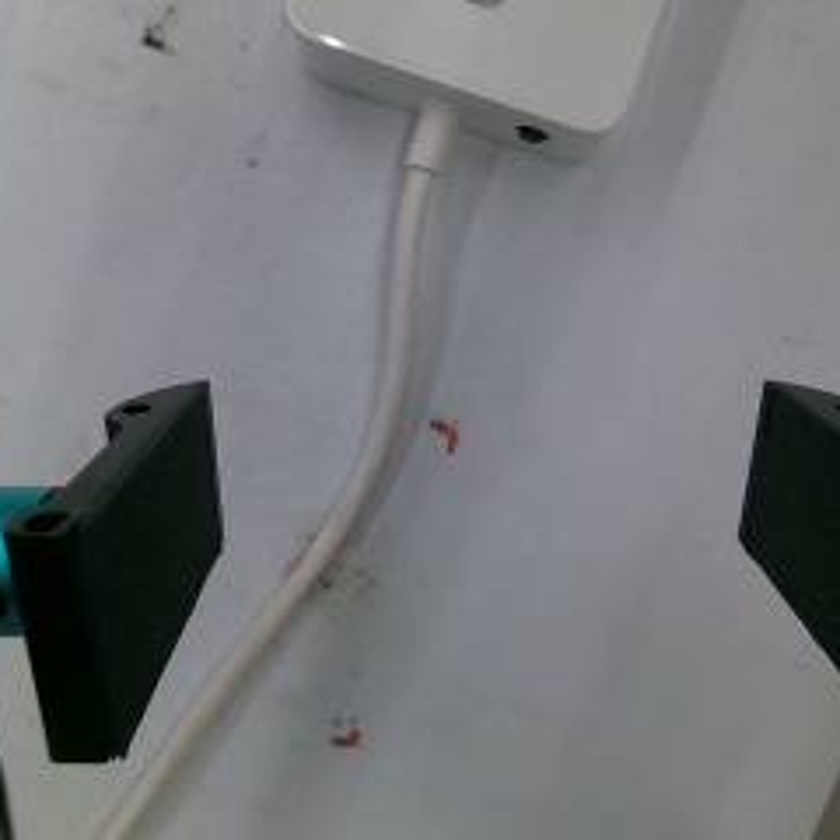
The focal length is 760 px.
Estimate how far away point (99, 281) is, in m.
0.22
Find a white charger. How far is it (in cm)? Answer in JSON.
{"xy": [533, 61], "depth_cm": 18.0}
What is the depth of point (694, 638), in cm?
22.3
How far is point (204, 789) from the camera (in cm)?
23.0
